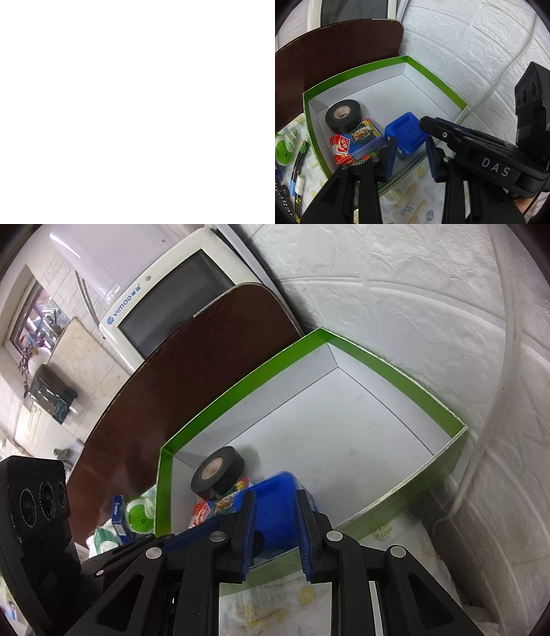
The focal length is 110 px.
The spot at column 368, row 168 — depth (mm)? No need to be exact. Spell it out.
Sixty-five millimetres
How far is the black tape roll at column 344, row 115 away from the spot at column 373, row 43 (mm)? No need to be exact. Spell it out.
One hundred fifty-two millimetres
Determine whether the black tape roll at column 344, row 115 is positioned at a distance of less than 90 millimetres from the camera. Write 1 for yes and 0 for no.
0
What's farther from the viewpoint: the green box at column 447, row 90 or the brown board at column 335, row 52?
The green box
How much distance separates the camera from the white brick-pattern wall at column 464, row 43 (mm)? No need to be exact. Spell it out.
One hundred fifty-two millimetres
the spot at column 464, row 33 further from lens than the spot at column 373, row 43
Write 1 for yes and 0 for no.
0
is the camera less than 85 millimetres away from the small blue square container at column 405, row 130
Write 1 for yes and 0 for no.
0
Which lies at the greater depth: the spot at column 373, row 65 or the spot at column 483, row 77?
The spot at column 373, row 65
